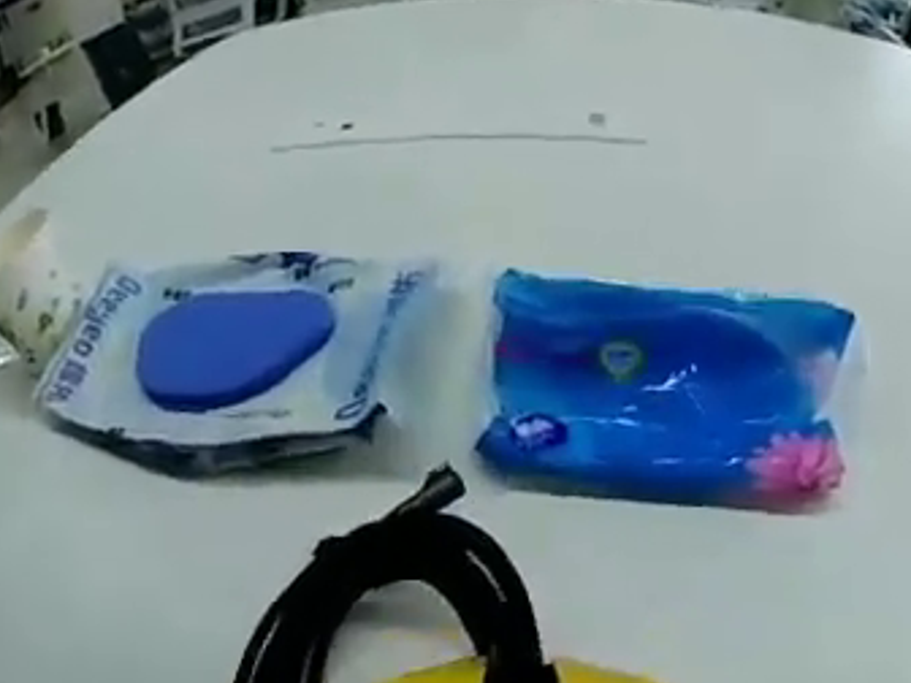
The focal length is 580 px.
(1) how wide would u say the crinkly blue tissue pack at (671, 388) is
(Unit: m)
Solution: approx. 0.074 meters
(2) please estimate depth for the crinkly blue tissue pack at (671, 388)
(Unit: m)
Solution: approx. 0.198 meters
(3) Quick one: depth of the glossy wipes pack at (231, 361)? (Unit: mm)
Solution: approx. 227 millimeters
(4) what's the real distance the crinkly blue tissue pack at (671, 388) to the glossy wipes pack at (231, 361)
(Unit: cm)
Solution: approx. 18.1 centimeters
